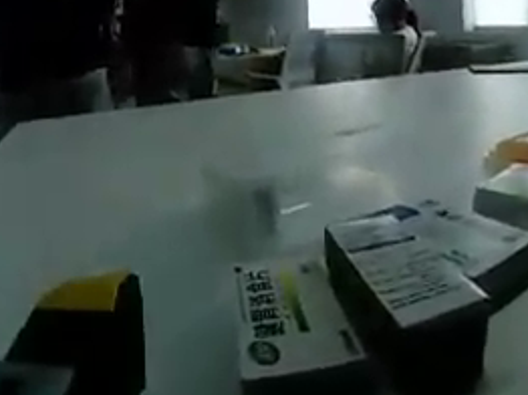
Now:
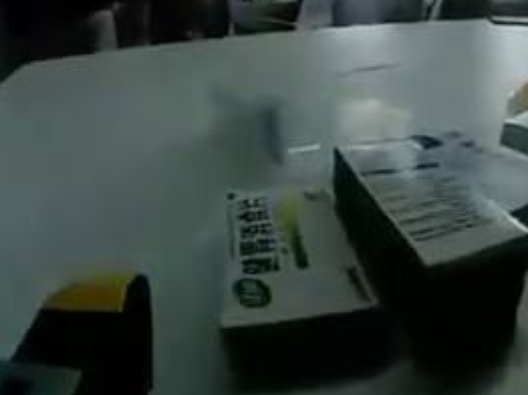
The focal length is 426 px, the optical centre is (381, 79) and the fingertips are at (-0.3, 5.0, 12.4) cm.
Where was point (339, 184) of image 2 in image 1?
[330, 259]
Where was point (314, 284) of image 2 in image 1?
[314, 343]
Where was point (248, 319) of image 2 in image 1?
[263, 373]
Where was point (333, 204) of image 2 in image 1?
[326, 276]
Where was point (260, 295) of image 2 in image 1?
[271, 354]
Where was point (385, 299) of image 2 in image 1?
[372, 353]
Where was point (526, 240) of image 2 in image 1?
[484, 304]
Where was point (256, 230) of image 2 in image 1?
[262, 300]
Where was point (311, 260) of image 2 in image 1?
[310, 325]
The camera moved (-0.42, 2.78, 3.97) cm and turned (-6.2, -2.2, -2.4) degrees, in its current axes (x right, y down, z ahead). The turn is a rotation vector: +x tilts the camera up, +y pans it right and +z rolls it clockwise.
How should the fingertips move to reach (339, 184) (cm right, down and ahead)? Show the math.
Same point in image 1: (330, 259)
Lens distortion: too large to triangulate
Depth by eye ≈ 23.9 cm
Right of the camera = (x - centre x) * depth / focal length = (339 - 381) * 23.9 / 426 = -2.4 cm
Down from the camera = (y - centre y) * depth / focal length = (184 - 79) * 23.9 / 426 = 5.9 cm
From the fingertips = (right, down, depth) - fingertips = (-2.4, 5.9, 23.9) - (-0.3, 5.0, 12.4) = (-2.1, 0.9, 11.5) cm
If I closed now, would that point be between the fingertips? no
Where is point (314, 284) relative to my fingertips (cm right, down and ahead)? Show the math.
Same point in image 1: (314, 343)
Lens distortion: too large to triangulate
Depth by eye ≈ 15.8 cm
Right of the camera ≈ -2.8 cm
Down from the camera ≈ 8.3 cm
From the fingertips = (right, down, depth) - fingertips = (-2.8, 8.3, 15.8) - (-0.3, 5.0, 12.4) = (-2.5, 3.3, 3.4) cm
If I closed now, would that point be between the fingertips? no
